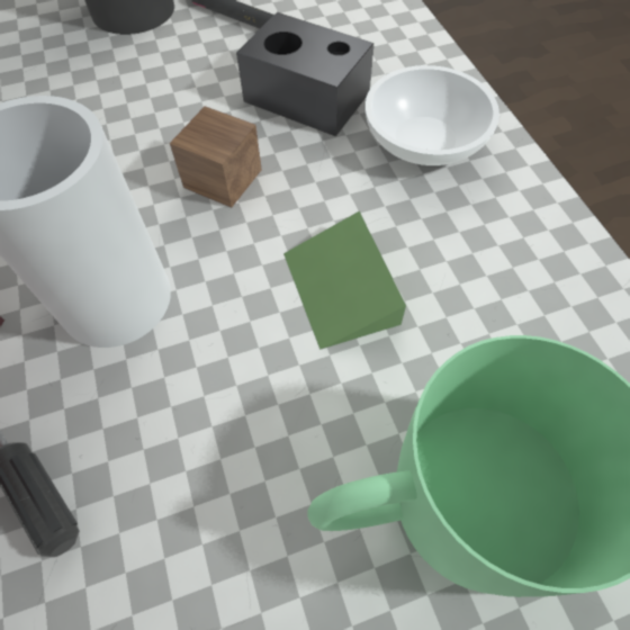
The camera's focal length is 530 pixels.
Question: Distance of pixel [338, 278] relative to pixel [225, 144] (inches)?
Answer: Around 4 inches

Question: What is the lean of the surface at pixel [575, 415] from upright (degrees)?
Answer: Around 2 degrees

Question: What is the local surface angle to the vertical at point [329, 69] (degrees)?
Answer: Around 90 degrees

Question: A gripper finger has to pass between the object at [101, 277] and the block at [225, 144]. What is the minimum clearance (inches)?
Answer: Around 2 inches

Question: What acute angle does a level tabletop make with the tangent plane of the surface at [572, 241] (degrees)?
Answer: Around 0 degrees

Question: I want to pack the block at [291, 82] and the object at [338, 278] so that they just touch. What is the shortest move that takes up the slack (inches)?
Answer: Around 3 inches

